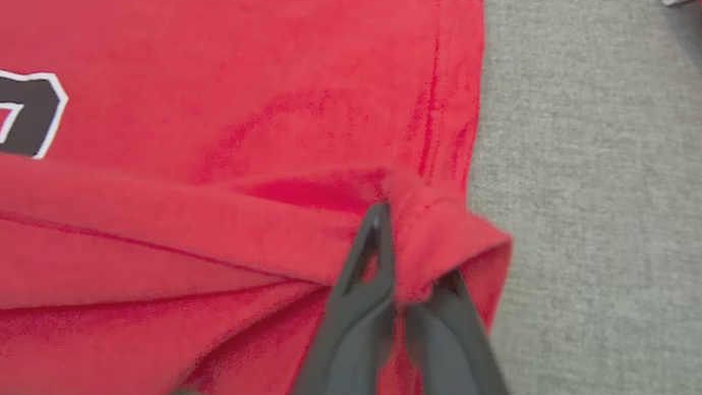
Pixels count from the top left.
The camera depth at the spot at x=602, y=44 is 16.5 centimeters.
The z-distance from the camera to the spot at x=622, y=382 is 11.5 centimeters.
Relative to the camera, the spot at x=387, y=116 sits at a depth of 15.9 centimeters.
Comparing the spot at x=627, y=384 with the spot at x=542, y=148, the object at greater depth is the spot at x=542, y=148.
Along the camera's viewing axis, the spot at x=513, y=200 is 14.0 centimeters out.
